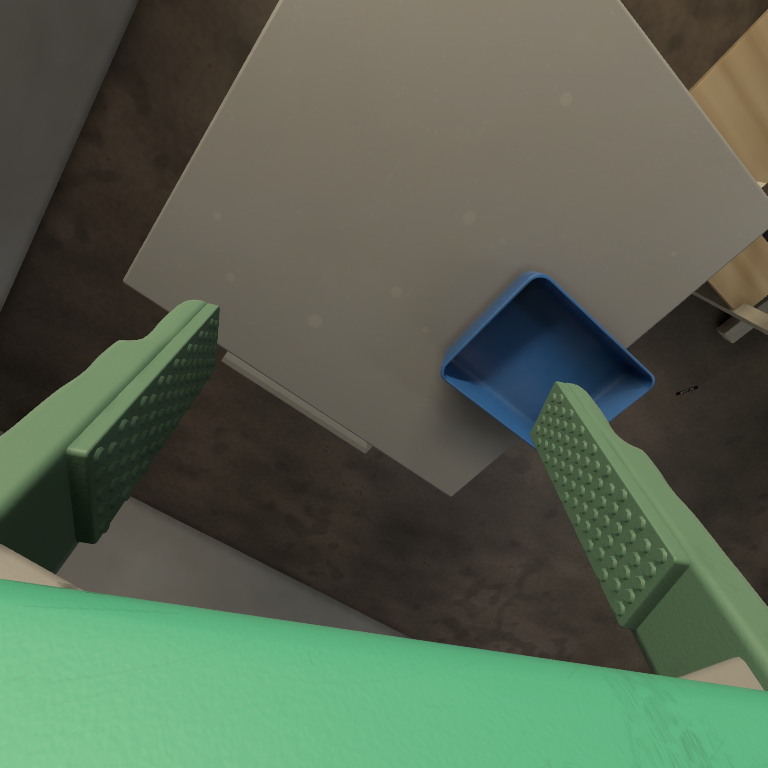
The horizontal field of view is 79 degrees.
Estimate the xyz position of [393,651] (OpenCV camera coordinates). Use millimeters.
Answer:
(1, 26, 45)

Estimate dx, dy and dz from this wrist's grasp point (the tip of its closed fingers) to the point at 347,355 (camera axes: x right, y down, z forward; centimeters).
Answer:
(-3.5, -2.4, 28.5)

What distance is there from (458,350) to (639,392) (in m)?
0.172

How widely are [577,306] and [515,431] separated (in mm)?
127

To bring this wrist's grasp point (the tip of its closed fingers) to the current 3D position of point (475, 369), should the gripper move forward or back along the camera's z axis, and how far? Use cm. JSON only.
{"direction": "forward", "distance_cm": 29.0}

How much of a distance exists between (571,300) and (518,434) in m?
0.133

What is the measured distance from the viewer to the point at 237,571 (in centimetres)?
175.3

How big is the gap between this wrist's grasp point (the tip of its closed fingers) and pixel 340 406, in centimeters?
31.7

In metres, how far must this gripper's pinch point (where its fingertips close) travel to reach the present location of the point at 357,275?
0.265

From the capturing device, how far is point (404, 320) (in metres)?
0.415

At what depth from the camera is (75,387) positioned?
0.087 meters

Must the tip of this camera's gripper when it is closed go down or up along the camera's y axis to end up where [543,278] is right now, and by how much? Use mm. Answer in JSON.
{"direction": "up", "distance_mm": 81}

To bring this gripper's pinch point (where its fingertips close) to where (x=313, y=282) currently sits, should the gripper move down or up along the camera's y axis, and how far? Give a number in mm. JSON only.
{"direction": "up", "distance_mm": 84}

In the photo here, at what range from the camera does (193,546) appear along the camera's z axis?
1.705 m

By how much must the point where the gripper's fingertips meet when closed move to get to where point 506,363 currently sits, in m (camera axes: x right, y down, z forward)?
(0.114, -0.016, 0.287)

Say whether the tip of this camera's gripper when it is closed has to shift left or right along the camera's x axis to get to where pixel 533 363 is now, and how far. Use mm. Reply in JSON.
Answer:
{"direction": "right", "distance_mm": 139}

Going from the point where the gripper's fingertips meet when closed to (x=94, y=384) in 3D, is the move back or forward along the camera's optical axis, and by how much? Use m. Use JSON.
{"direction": "back", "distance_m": 0.058}

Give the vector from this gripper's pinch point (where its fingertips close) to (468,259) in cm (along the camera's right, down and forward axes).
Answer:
(7.0, -10.2, 24.2)

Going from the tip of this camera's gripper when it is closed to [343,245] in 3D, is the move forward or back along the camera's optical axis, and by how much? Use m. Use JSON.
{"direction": "forward", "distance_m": 0.236}

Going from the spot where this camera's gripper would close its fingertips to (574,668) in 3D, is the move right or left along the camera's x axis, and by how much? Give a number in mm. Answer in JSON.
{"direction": "right", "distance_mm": 19}
